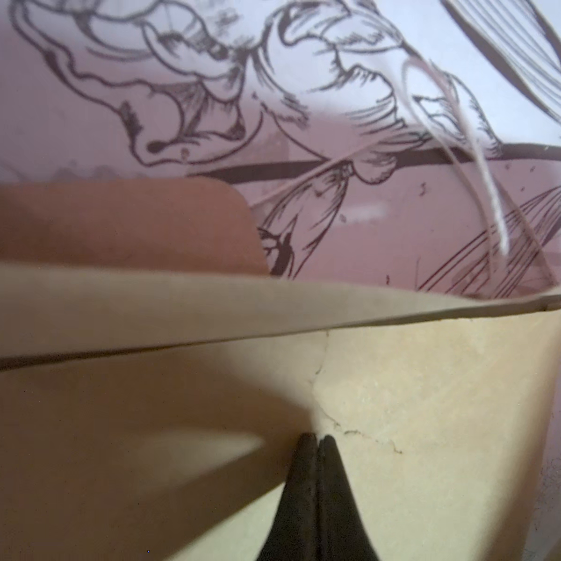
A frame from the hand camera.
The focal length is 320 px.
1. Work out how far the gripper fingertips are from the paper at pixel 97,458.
5.7 cm
